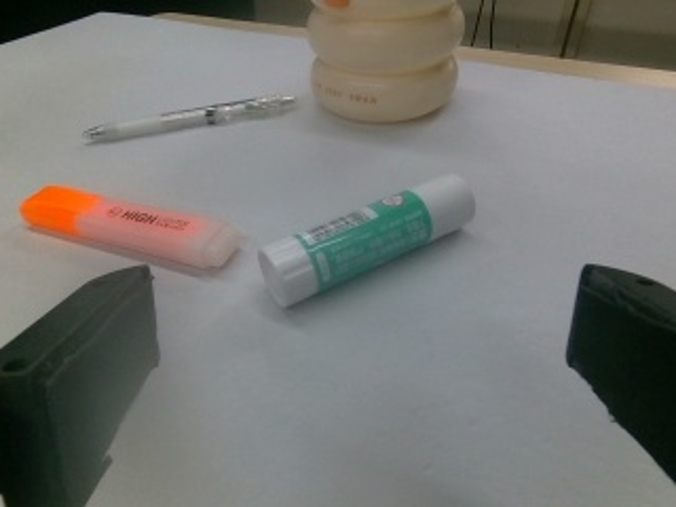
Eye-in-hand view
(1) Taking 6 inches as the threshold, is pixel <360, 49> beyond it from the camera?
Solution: yep
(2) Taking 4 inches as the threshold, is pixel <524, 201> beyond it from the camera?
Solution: yep
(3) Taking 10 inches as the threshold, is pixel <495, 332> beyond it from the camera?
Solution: nope
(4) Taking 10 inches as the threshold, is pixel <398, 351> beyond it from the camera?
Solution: nope
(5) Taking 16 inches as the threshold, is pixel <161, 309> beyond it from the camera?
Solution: nope
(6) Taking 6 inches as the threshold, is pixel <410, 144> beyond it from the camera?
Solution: yep
